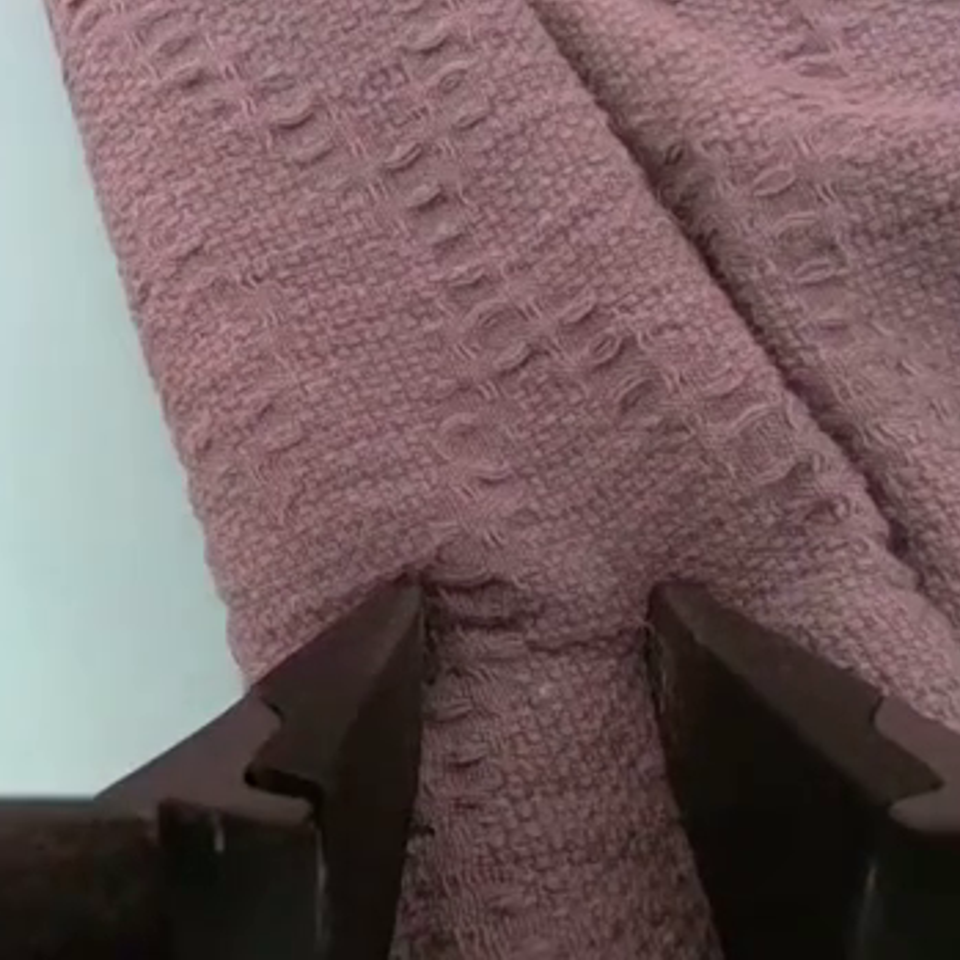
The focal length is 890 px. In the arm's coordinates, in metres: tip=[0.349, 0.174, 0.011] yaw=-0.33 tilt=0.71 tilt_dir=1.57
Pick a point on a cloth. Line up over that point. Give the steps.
Cloth: pixel (766, 284)
Going straight down, the gripper lands at: (540, 625)
Gap right in the picture ≈ 0.033 m
Gap up in the picture ≈ 0.049 m
Picture right, in the arm's axes = (cos(yaw), sin(yaw)) = (cos(-0.33), sin(-0.33)) = (0.946, -0.324)
Picture up, in the arm's axes = (-sin(yaw), cos(yaw)) = (0.324, 0.946)
Move = gap right · picture right + gap up · picture up = 0.033 · (0.946, -0.324) + 0.049 · (0.324, 0.946) = (0.047, 0.036) m
Goal = tip + move = (0.349, 0.174) + (0.047, 0.036) = (0.396, 0.210) m
Distance to move = √(0.047² + 0.036²) = 0.059 m
Lined up already (within 0.02 m)? 0.059 ≥ 0.02, so no
